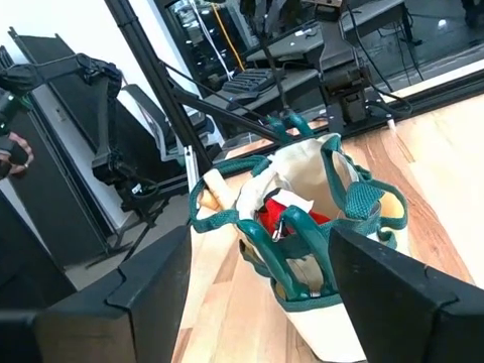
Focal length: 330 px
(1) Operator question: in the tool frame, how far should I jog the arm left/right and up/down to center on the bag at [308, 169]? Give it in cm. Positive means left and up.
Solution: (-7.3, -6.5)
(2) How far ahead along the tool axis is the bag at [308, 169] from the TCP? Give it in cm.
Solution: 26.5
